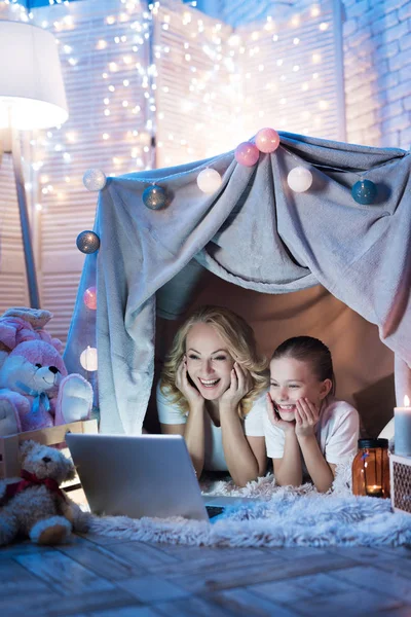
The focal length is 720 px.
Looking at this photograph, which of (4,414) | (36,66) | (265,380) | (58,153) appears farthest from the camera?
(58,153)

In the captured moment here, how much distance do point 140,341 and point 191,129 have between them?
2.15 m

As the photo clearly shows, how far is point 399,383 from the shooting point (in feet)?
5.86

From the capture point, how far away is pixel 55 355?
208cm

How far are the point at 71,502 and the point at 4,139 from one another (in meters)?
2.42

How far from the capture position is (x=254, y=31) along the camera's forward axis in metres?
4.23

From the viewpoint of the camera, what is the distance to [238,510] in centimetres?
169

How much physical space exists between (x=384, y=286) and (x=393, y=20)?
2.50 m

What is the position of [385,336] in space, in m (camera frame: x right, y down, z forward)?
(0.44, 0.07, 1.76)

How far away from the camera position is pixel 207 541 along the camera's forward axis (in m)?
1.49

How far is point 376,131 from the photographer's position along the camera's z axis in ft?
12.6

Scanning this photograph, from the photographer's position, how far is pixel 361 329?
231 cm

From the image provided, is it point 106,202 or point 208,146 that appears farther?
point 208,146

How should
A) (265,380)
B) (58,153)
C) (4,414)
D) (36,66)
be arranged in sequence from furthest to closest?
1. (58,153)
2. (36,66)
3. (265,380)
4. (4,414)

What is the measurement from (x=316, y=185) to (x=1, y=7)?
2.75 meters

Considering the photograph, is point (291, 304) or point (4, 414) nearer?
point (4, 414)

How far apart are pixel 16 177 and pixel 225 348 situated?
1661 millimetres

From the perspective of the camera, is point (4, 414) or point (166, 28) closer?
point (4, 414)

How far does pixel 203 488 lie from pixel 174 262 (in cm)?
65

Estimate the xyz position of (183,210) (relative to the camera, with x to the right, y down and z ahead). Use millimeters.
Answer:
(-61, -272, 2004)

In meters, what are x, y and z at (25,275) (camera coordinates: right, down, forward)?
(-0.93, -0.17, 3.74)

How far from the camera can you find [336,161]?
1.87 metres

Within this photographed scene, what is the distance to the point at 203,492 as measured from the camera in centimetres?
203
